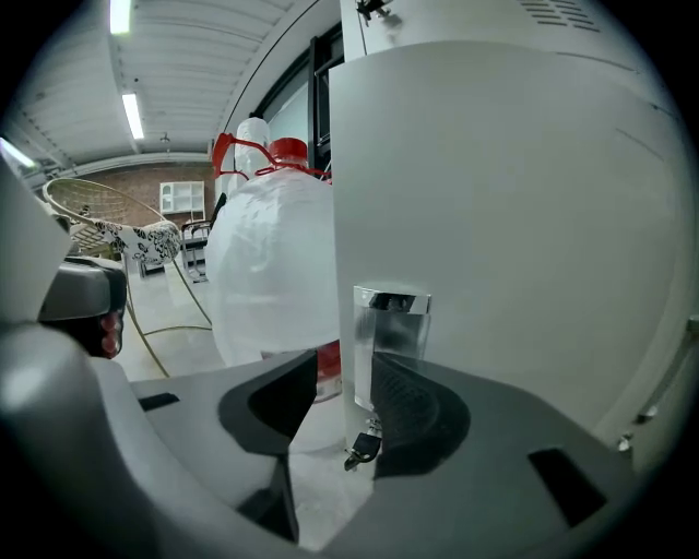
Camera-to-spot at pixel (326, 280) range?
16.3 cm.
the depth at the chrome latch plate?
9.8 cm.
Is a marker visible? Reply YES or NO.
NO.
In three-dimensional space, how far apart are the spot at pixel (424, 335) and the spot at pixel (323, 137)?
149.2 cm.
